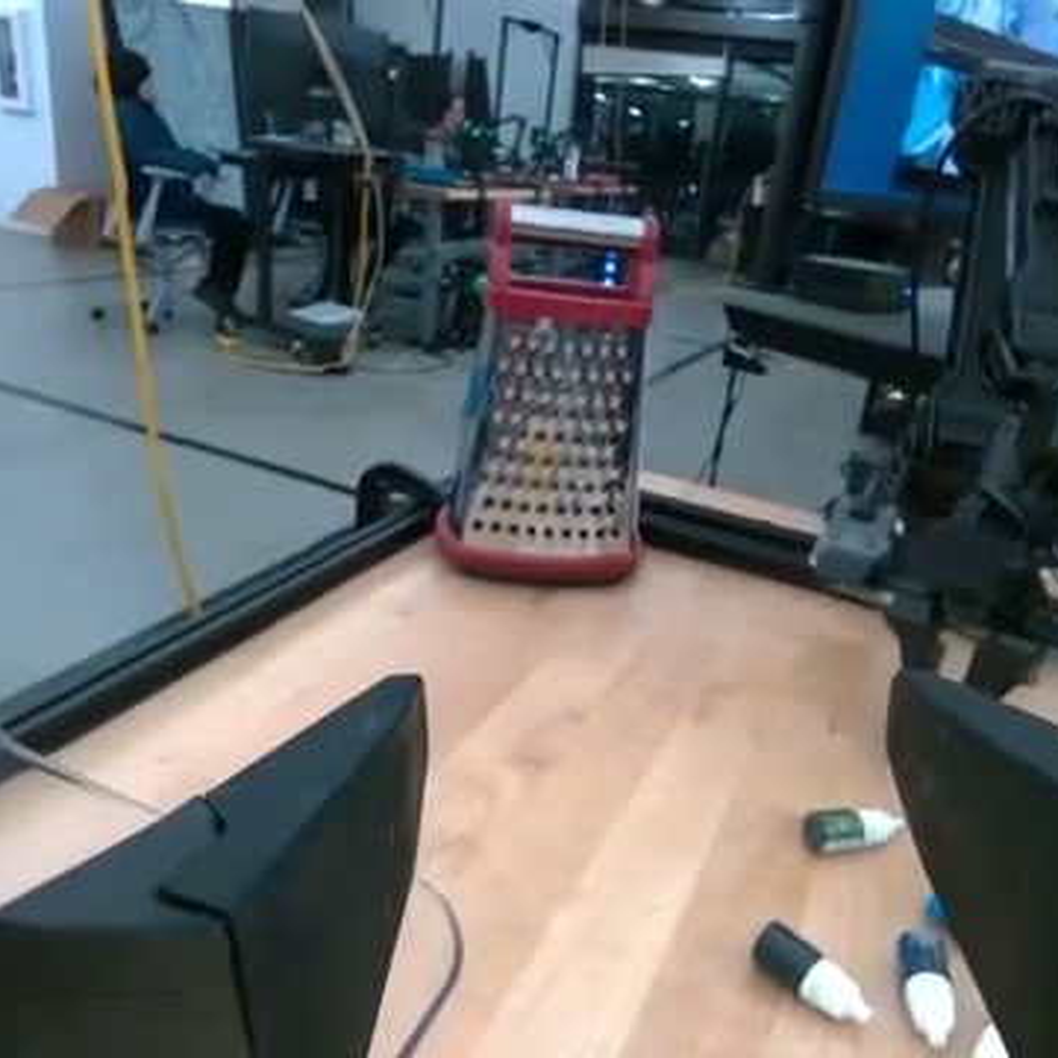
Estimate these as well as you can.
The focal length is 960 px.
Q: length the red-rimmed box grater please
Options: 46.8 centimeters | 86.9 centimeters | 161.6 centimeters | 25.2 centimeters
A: 25.2 centimeters
